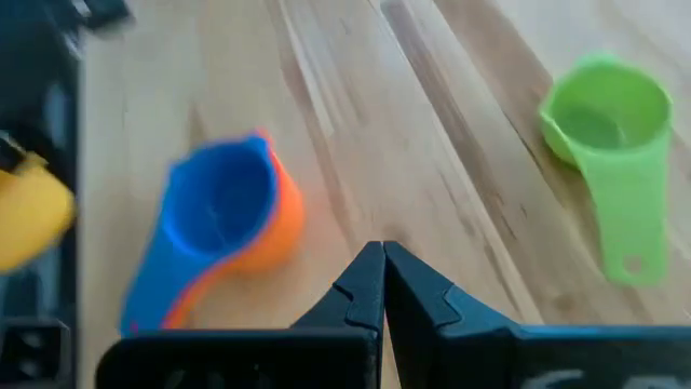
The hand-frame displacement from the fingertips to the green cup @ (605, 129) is 16.0 centimeters right, 1.5 centimeters up and 14.3 centimeters forward.
